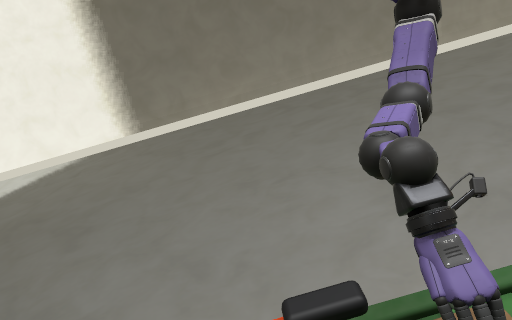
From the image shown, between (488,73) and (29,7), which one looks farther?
(29,7)

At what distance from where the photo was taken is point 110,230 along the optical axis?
3695 millimetres

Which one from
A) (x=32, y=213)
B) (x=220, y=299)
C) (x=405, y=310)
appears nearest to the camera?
(x=405, y=310)

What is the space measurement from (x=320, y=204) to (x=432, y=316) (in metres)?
2.348

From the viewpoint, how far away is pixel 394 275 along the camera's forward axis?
2244mm

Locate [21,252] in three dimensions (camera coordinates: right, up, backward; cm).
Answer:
(-194.5, -76.7, -377.1)

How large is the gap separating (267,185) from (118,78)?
3714mm

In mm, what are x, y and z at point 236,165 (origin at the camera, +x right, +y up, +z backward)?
(-185, -52, -4307)

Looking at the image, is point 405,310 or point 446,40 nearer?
point 405,310

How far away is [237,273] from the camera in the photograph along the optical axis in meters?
2.631

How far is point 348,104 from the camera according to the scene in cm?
516.5

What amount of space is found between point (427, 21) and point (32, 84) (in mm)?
6440

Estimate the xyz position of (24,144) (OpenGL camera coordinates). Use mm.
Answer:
(-3384, 227, -6648)

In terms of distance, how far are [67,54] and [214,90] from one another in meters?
2.081

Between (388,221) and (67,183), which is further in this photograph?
(67,183)

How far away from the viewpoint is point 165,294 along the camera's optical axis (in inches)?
103.60

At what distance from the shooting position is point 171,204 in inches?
151.71

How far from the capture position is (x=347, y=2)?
6.399 metres

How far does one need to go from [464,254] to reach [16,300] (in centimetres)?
320.5

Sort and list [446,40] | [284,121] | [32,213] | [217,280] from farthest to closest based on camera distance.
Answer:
[446,40] > [284,121] > [32,213] > [217,280]

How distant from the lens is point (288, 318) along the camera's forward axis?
1.889 ft

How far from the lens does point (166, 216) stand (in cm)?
365.1

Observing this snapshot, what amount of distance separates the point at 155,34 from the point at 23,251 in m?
3.599
